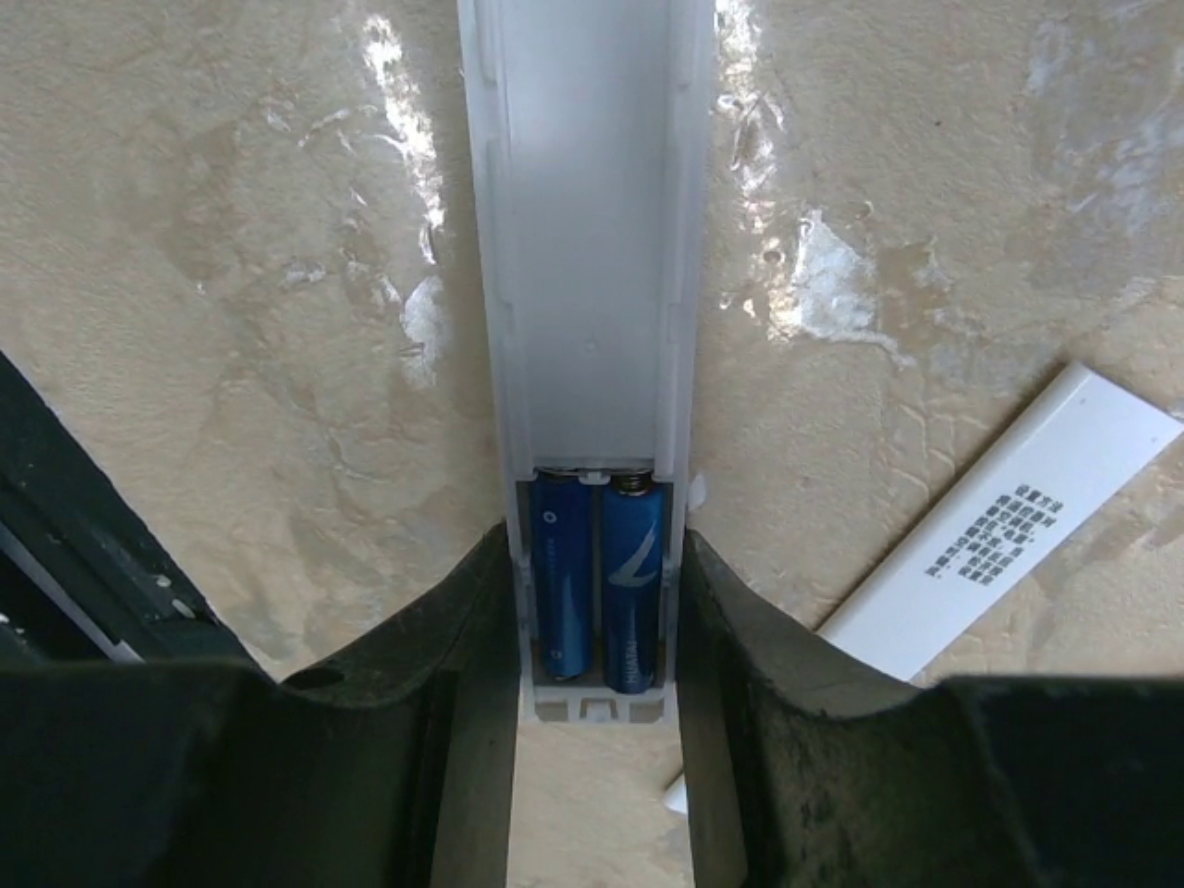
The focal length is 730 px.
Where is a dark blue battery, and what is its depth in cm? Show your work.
Pixel: (631, 507)
Edge pixels: (602, 583), (659, 583)
Span in the image = 659 - 602 = 57 px
True span ≈ 1.0 cm
Distance = focal length × true span / span in the image = 730 × 1.0 / 57 = 12.8 cm
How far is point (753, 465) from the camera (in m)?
0.143
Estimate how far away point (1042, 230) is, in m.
0.119
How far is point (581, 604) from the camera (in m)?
0.131
